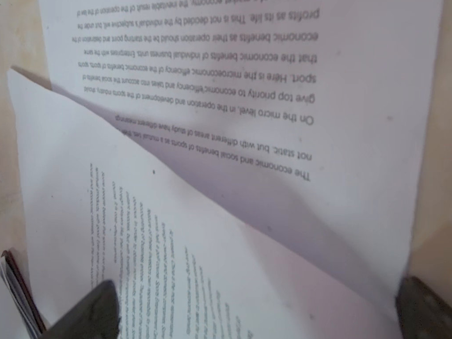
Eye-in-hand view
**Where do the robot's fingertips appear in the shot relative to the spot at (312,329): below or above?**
above

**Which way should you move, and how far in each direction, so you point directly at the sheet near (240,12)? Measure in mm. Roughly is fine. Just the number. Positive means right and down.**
-5, -73

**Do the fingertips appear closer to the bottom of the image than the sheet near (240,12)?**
yes

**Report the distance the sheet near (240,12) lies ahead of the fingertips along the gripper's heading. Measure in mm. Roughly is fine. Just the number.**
56

